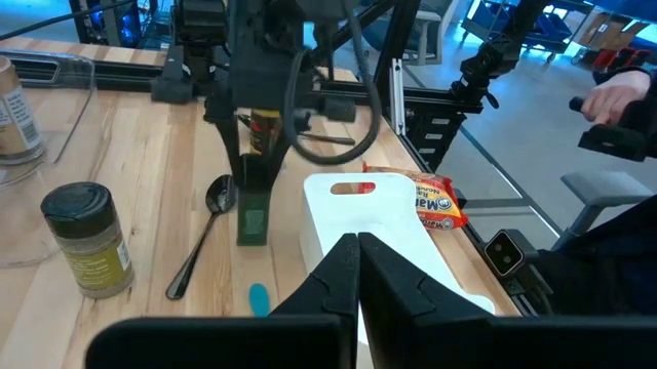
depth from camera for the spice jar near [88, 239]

approx. 25.6 centimetres

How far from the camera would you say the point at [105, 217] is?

approx. 25.8 centimetres

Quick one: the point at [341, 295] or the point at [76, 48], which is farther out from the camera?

the point at [76, 48]

